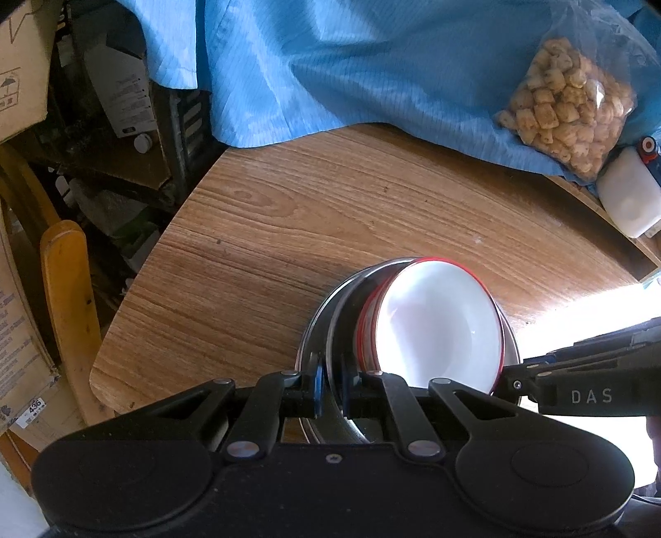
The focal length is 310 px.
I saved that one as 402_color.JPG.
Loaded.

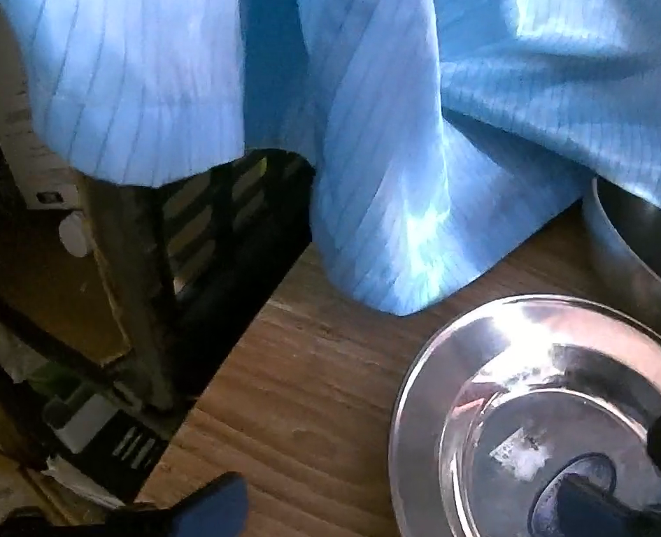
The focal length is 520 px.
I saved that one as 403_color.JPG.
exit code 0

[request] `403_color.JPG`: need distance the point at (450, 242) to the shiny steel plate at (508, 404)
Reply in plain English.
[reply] The direct distance between the point at (450, 242) and the shiny steel plate at (508, 404) works out to 72 mm.
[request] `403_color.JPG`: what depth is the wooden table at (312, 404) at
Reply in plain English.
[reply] From where the picture was taken, the wooden table at (312, 404) is about 180 mm away.
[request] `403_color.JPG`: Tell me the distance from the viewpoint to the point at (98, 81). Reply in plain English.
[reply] The z-distance from the camera to the point at (98, 81) is 83 mm.
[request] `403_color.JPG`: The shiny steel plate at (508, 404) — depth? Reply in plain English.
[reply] The distance between the lens and the shiny steel plate at (508, 404) is 175 mm.
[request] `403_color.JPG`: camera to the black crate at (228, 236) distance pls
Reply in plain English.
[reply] Looking through the camera, the black crate at (228, 236) is about 241 mm away.
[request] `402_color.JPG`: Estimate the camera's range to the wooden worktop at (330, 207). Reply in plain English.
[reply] The camera sees the wooden worktop at (330, 207) at a depth of 277 mm.
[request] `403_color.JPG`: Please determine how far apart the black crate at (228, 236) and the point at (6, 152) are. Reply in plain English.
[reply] Straight-line distance, the black crate at (228, 236) to the point at (6, 152): 149 mm.
